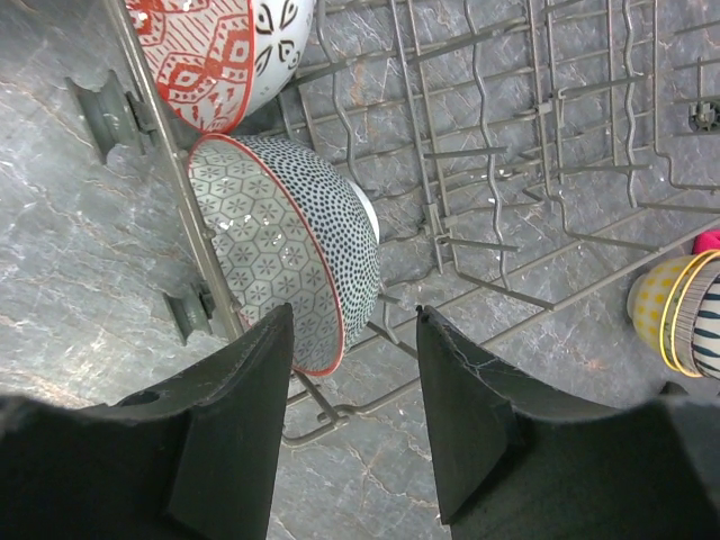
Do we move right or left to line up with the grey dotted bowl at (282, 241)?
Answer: left
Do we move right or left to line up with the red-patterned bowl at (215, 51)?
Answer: left
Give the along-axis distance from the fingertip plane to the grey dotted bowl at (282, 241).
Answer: 0.025 metres
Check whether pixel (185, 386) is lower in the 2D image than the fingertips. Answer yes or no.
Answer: yes
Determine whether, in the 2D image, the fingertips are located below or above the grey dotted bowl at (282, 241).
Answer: below
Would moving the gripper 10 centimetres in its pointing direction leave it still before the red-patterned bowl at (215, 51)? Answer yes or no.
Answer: no
